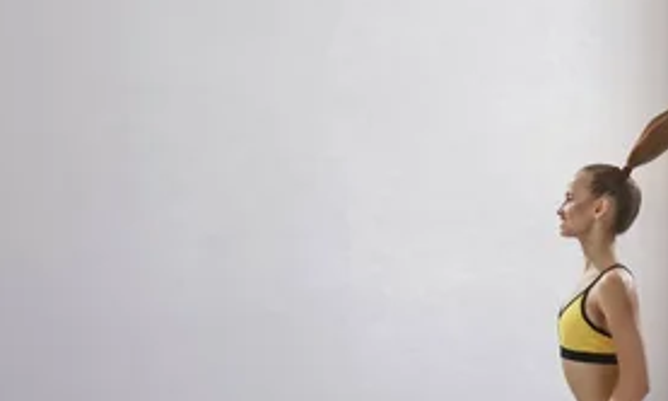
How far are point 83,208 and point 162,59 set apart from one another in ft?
1.80

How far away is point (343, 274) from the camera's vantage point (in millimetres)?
4407

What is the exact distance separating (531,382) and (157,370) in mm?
1347

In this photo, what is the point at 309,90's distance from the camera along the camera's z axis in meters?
4.42

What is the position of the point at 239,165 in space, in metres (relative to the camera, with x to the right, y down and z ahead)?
(-0.31, -0.11, 4.32)

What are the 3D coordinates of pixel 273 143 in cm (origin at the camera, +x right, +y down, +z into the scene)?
(-20, -19, 436)

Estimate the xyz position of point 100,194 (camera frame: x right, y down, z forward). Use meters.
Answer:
(-0.73, -0.02, 4.15)

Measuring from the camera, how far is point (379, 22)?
4519 mm

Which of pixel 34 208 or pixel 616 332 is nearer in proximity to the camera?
pixel 616 332

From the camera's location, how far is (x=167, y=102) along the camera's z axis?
4.25 m

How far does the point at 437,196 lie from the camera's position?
14.9ft

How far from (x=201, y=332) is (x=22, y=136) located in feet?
2.70

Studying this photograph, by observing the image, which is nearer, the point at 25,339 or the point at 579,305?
the point at 579,305

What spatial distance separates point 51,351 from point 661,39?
2512 mm

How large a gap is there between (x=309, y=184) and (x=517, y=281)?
2.76 feet

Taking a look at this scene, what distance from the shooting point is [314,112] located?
4.41m

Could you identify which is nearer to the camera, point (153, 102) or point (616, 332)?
point (616, 332)

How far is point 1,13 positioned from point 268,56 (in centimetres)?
86

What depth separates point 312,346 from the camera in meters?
4.34

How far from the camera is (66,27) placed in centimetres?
415

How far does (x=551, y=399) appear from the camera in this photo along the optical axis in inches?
181
